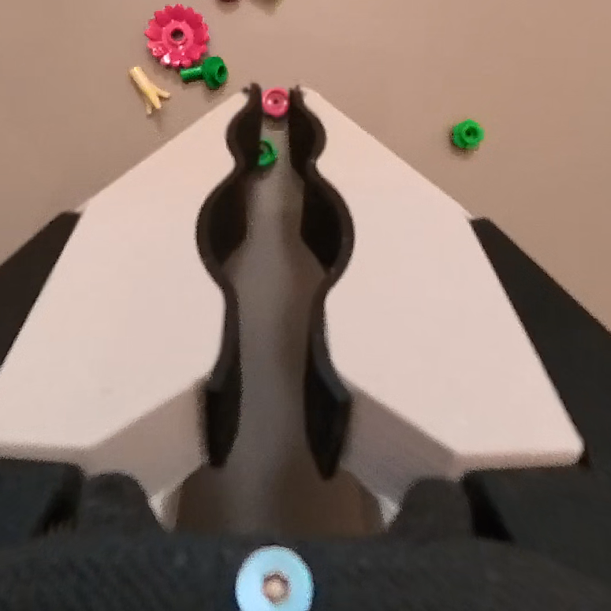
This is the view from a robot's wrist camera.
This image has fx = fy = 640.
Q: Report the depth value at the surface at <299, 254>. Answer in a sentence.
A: In this image, the depth of the surface at <299, 254> is roughly 16 cm.
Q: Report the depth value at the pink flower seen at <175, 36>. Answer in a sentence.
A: In this image, the depth of the pink flower seen at <175, 36> is roughly 14 cm.
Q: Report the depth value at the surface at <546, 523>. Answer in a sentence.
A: In this image, the depth of the surface at <546, 523> is roughly 7 cm.
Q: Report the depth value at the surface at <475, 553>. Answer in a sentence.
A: In this image, the depth of the surface at <475, 553> is roughly 6 cm.
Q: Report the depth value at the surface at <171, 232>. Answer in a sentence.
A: In this image, the depth of the surface at <171, 232> is roughly 9 cm.
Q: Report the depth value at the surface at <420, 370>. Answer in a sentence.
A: In this image, the depth of the surface at <420, 370> is roughly 8 cm.
